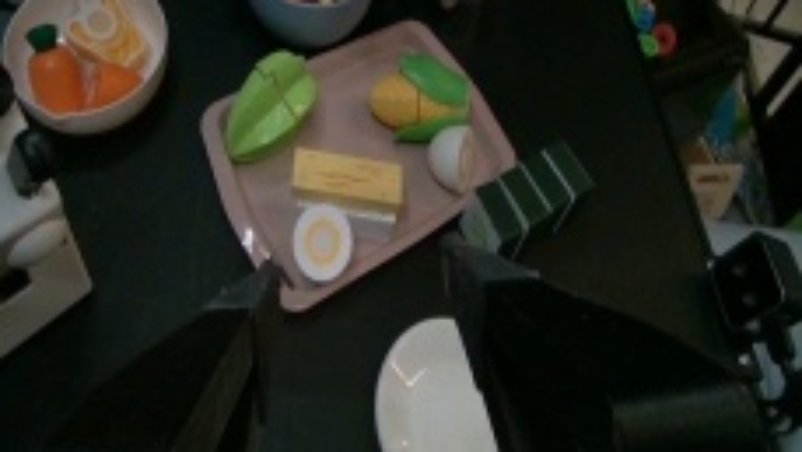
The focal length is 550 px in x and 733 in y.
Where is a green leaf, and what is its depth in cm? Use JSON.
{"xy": [271, 103], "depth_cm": 40.7}
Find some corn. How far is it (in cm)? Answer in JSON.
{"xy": [422, 92], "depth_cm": 43.1}
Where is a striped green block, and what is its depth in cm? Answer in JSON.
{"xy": [537, 194], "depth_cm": 39.5}
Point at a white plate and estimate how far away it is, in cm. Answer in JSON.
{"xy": [443, 422], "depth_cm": 34.6}
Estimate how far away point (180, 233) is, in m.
0.38
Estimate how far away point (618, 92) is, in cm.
51.1
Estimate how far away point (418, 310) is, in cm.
38.2
